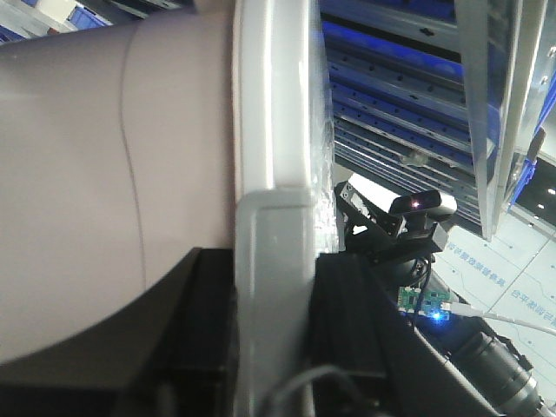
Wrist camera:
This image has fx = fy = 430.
Between the spot at [148, 395] and the spot at [195, 22], the object deeper in the scene is the spot at [195, 22].
Between the white bin seen at [87, 174] and the spot at [248, 200], the object deeper in the scene is the white bin seen at [87, 174].
Between the spot at [200, 327] and the spot at [82, 86], the object deeper in the scene is the spot at [82, 86].
Between the spot at [414, 279] and the spot at [277, 290], the object deeper in the scene is the spot at [414, 279].
From the white bin seen at [87, 174] to the spot at [248, 200] it is six centimetres.
